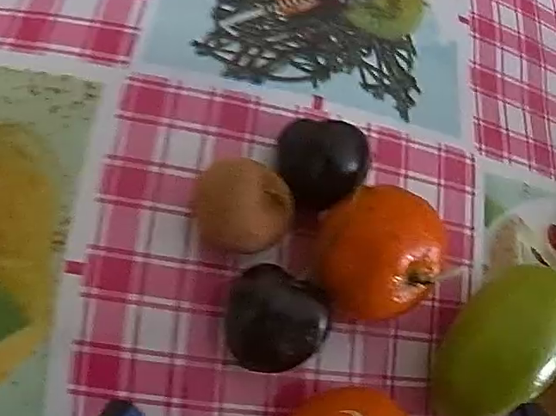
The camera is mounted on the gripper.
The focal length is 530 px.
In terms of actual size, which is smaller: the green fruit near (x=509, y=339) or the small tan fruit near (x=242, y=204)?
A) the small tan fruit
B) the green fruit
A
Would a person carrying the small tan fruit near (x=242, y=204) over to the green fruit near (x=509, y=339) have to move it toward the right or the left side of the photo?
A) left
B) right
B
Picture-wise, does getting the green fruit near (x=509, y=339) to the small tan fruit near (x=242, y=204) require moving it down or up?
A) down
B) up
B
